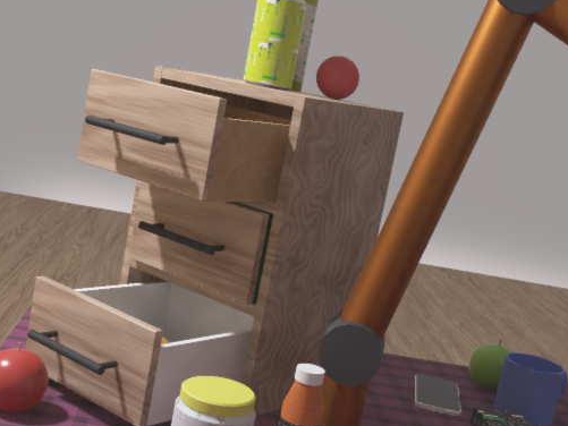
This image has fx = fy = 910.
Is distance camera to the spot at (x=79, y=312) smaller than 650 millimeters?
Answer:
no
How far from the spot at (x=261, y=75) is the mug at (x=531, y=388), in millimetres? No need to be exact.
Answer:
603
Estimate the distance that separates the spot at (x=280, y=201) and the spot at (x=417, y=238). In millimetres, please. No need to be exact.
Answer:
198
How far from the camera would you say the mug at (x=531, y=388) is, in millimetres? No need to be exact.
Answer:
1332
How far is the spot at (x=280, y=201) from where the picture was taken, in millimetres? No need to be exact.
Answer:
1111
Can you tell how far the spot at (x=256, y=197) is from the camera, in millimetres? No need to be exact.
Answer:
1098
